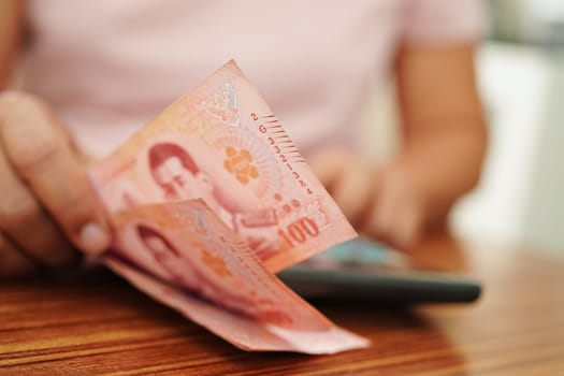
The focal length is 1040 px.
the banknote at (227, 171) camera distance - 35 cm
